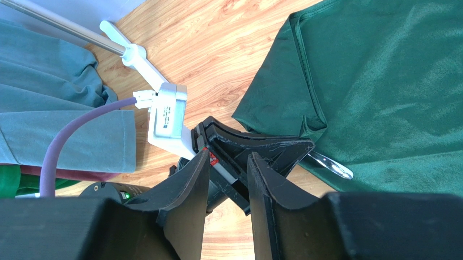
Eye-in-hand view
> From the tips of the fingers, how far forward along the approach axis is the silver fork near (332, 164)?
Around 0.084m.
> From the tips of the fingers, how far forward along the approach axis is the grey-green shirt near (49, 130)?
Around 0.150m.
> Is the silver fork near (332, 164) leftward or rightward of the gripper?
Right.
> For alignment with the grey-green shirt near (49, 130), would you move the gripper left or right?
Left.
